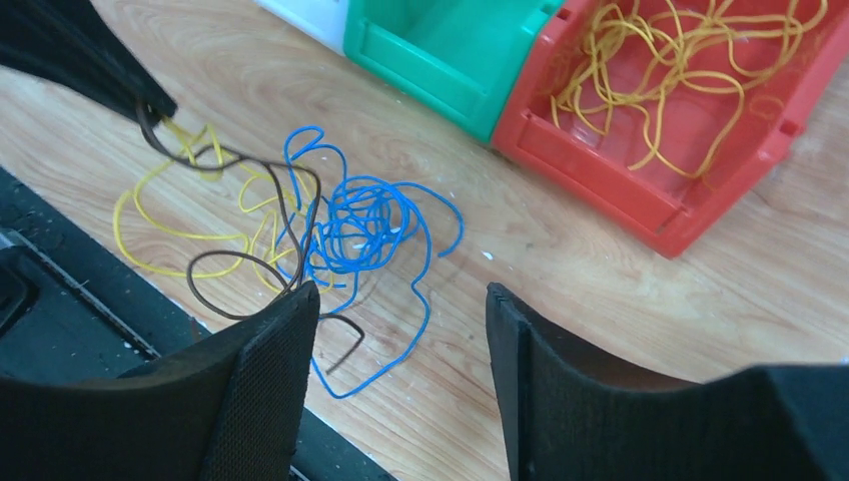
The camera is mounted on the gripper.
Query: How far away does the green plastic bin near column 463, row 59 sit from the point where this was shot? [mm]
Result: 307
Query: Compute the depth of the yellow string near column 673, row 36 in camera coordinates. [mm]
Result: 284
